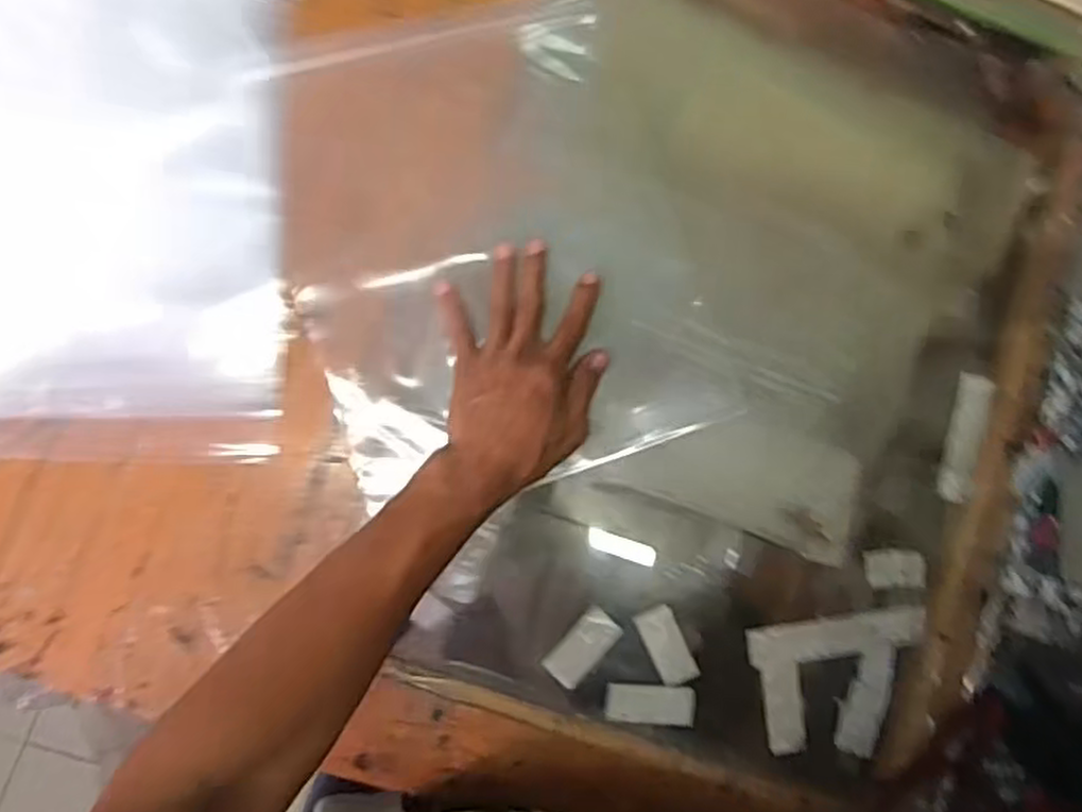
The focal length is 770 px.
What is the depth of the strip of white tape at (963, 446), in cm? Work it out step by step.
Edge pixels: (979, 374), (950, 503)
Real size ~ 10.6 cm
Size in pixels = sqrt((979 - 950)**2 + (503 - 374)**2) = 132 px
Depth = focal length * real size / size in pixels = 770 * 10.6 / 132 = 61.8 cm
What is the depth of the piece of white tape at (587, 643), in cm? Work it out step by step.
Edge pixels: (610, 617), (555, 680)
Real size ~ 6.0 cm
Size in pixels = sqrt((610 - 555)**2 + (680 - 617)**2) = 84 px
Depth = focal length * real size / size in pixels = 770 * 6.0 / 84 = 55.0 cm
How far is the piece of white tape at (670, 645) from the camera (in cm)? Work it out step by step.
Edge pixels: (649, 609), (683, 683)
Real size ~ 6.0 cm
Size in pixels = sqrt((683 - 649)**2 + (683 - 609)**2) = 81 px
Depth = focal length * real size / size in pixels = 770 * 6.0 / 81 = 57.0 cm
